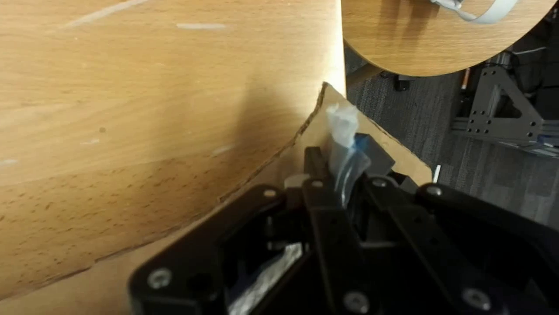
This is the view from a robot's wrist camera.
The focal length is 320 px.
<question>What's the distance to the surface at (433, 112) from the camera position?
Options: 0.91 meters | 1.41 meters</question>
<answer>1.41 meters</answer>
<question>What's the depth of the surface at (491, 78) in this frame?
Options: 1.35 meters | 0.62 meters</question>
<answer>1.35 meters</answer>
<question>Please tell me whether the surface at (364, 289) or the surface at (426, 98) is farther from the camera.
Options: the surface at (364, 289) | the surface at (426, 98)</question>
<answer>the surface at (426, 98)</answer>
